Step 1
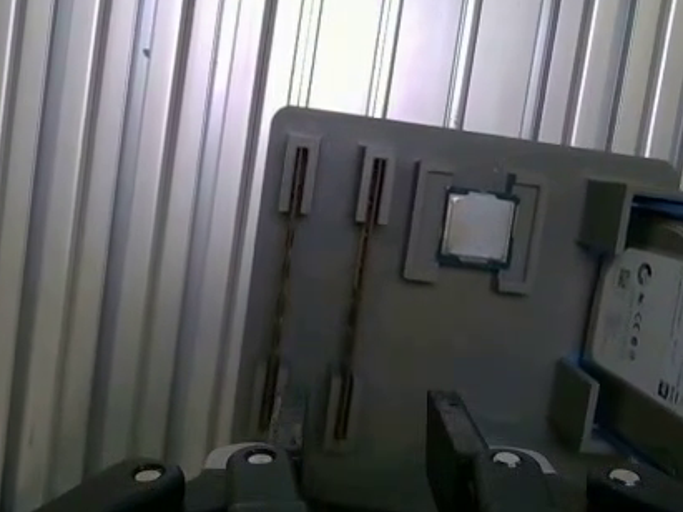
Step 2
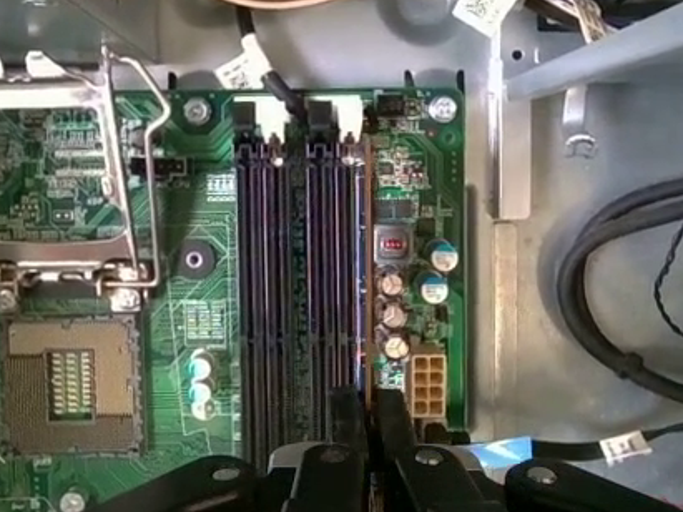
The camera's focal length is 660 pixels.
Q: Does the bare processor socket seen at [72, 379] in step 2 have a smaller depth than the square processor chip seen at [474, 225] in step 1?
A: yes
